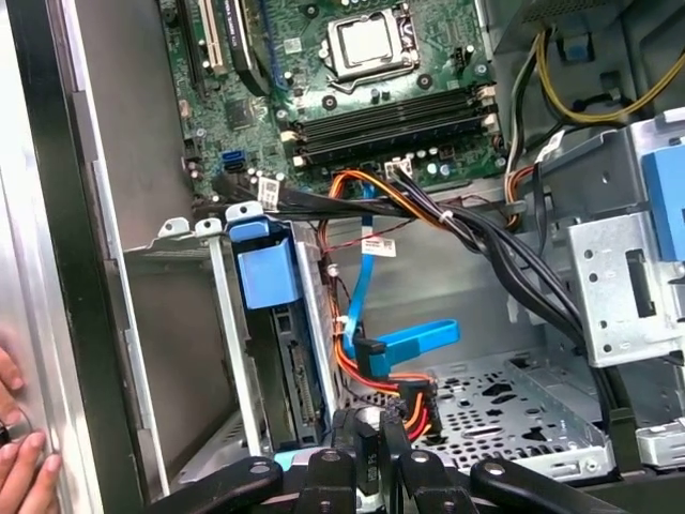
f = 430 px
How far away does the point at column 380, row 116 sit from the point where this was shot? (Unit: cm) 32.1
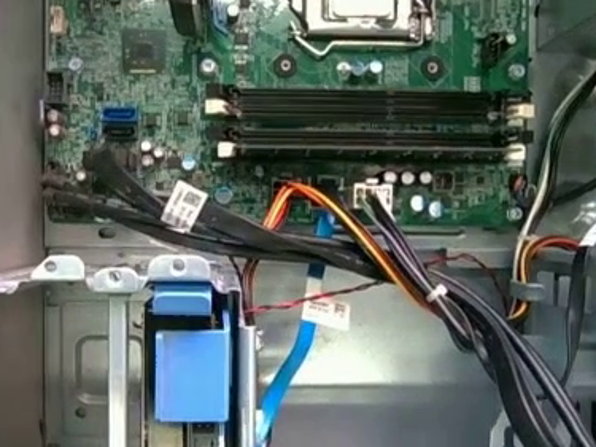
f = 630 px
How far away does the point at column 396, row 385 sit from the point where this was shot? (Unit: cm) 34.5
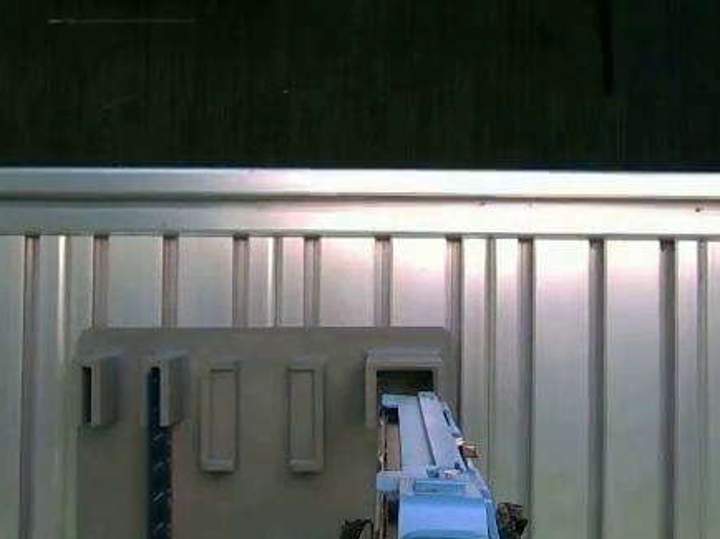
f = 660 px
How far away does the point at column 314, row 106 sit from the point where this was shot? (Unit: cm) 118.0
